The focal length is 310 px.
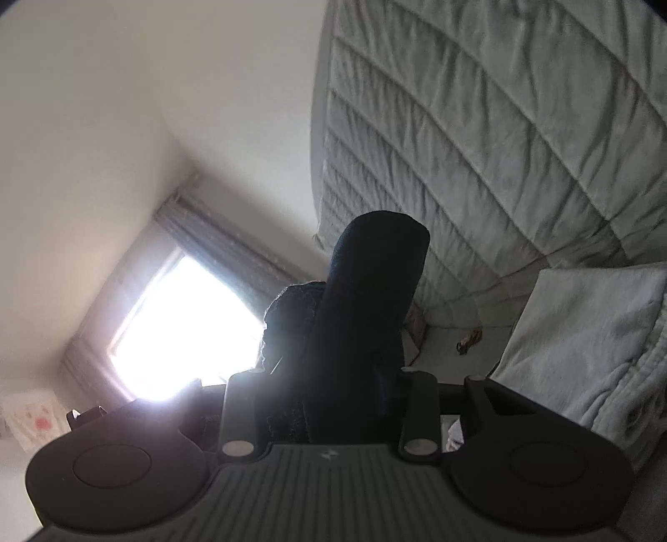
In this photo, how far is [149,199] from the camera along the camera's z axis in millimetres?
2334

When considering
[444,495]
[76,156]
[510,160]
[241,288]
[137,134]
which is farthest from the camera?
[241,288]

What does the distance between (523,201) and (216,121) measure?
1362mm

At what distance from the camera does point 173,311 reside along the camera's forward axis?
8.697 ft

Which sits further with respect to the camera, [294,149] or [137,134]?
[137,134]

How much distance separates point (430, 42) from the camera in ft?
0.872

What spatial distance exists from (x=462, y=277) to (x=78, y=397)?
3413mm

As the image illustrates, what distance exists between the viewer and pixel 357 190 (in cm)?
75.2

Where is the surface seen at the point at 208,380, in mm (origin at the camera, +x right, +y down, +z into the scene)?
(-1108, 904, 2592)

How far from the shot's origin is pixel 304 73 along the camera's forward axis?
1.852 ft

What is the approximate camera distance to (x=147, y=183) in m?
2.169

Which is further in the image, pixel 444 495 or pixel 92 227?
pixel 92 227

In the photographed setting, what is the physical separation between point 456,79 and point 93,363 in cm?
333.3

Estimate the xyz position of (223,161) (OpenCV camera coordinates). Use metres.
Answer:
(-0.664, -0.759, 1.771)

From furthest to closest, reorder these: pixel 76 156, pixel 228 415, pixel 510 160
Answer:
pixel 76 156, pixel 510 160, pixel 228 415

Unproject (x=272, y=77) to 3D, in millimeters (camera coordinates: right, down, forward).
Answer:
(-148, -530, 670)

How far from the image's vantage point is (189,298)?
2.677m

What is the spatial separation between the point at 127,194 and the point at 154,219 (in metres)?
0.555

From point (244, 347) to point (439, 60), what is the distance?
106.22 inches

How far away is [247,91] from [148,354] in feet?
8.665

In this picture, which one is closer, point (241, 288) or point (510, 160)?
point (510, 160)

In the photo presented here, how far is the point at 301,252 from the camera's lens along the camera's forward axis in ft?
8.187

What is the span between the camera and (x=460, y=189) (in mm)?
418
